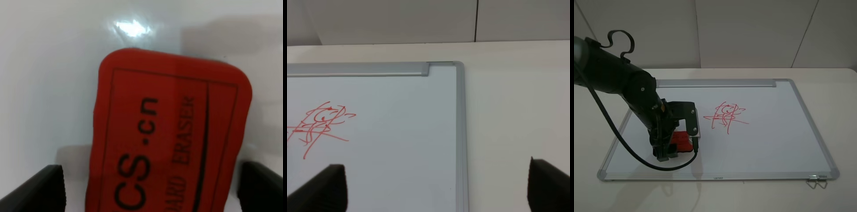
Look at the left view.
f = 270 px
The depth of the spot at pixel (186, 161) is 10 centimetres.
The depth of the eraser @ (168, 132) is 10 centimetres.
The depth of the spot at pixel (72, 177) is 14 centimetres.
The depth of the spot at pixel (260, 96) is 12 centimetres.
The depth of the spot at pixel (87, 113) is 13 centimetres.
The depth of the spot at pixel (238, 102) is 10 centimetres.
